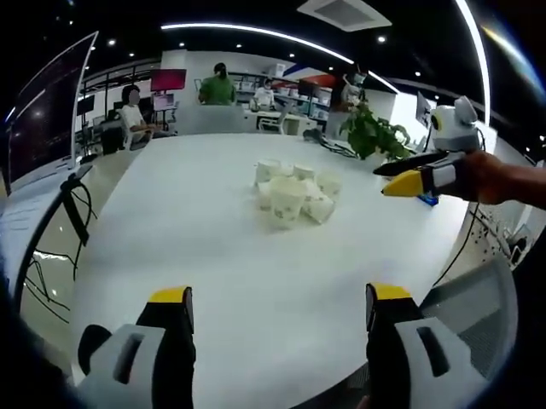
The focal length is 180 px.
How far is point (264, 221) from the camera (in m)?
0.371
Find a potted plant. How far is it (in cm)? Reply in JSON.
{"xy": [372, 136], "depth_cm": 70.2}
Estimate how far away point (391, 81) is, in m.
3.604
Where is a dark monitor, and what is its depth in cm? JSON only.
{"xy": [165, 80], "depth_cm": 178.3}
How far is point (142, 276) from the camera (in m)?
0.205
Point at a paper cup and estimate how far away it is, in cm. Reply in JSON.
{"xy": [287, 191], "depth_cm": 34.2}
